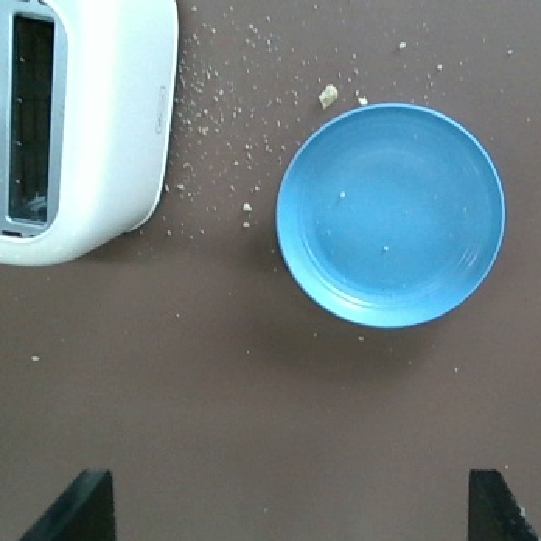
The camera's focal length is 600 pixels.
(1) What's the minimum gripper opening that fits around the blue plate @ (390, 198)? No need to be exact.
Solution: Probably around 8 in.
